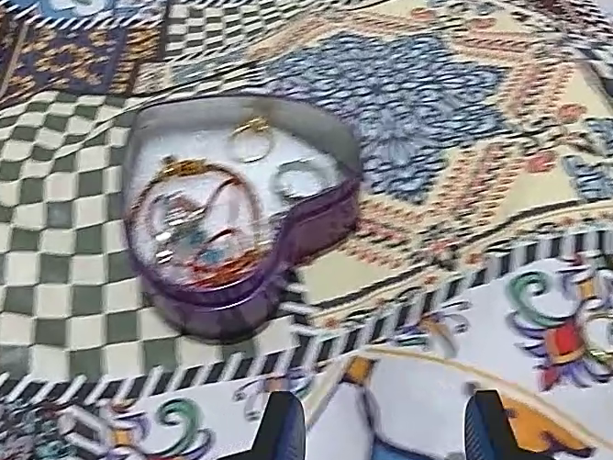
Given that the patchwork cloth at <477, 60> won't move, must the purple heart-shaped tin at <239, 308> go left or right to reach it?
A) right
B) left
A
compared to the patchwork cloth at <477, 60>, is the purple heart-shaped tin at <239, 308> farther from or closer to the camera?
A) closer
B) farther
A
in the photo, does the purple heart-shaped tin at <239, 308> have to go down or up to get to the patchwork cloth at <477, 60>?
A) down
B) up
B
Is the purple heart-shaped tin at <239, 308> more than 5.5 cm wide from edge to edge?
A) No
B) Yes
B
